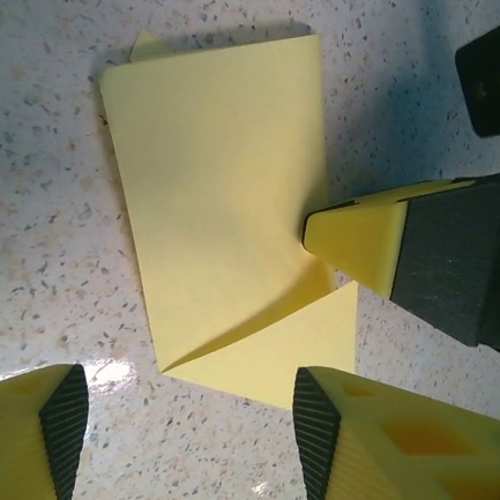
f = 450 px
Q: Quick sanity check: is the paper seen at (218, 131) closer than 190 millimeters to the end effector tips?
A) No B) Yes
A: B) Yes
